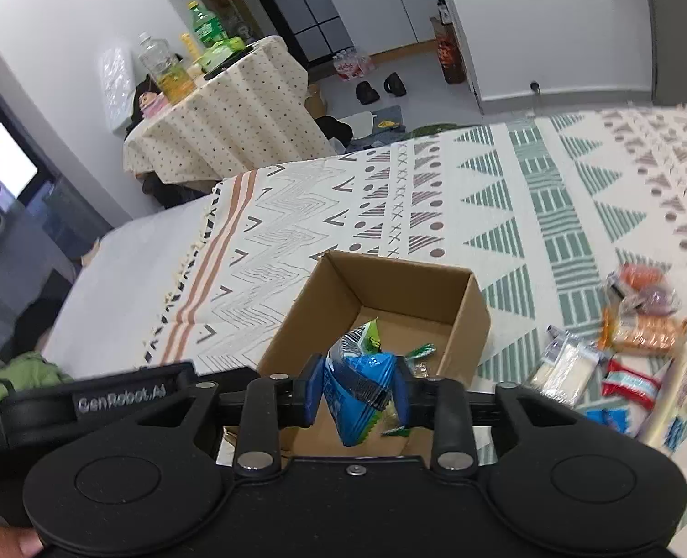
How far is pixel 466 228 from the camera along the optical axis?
0.411m

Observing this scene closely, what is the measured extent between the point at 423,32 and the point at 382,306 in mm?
2504

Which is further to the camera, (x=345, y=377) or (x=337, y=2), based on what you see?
(x=337, y=2)

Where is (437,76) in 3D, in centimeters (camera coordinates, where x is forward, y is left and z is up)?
(171.7, -55.2, 120.4)

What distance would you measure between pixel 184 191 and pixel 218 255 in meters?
0.885

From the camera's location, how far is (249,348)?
1.440ft

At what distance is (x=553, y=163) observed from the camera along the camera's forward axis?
409 mm

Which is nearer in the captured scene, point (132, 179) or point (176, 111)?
point (176, 111)

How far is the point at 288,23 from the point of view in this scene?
97.66 inches

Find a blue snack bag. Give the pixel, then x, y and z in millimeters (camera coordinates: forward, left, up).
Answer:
[358,386], at (120, -5, -39)

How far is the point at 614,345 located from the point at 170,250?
2.771 ft

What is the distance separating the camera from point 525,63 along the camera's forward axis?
108.0 centimetres

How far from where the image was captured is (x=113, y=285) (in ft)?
2.639

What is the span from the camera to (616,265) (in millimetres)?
283

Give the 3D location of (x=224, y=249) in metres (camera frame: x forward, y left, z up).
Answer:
(0.637, 0.232, 0.057)

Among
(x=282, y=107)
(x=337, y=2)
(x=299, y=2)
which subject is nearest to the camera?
(x=282, y=107)

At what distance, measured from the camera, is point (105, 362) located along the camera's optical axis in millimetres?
603

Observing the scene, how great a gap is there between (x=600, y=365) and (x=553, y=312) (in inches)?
3.02
